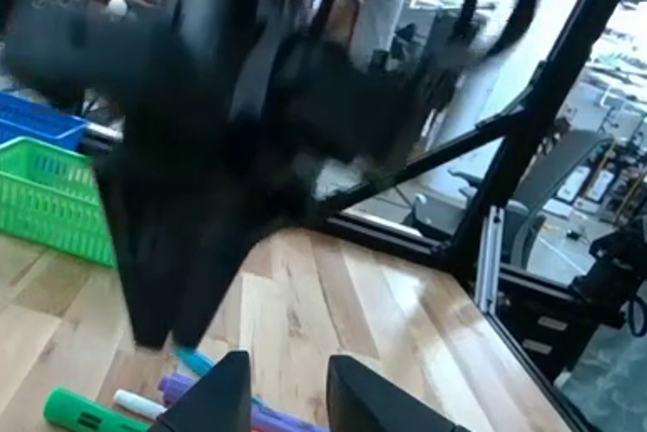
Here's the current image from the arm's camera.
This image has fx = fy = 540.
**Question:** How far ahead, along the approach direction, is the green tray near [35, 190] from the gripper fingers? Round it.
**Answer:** 35 centimeters forward.

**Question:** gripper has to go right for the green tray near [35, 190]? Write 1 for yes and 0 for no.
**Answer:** 0

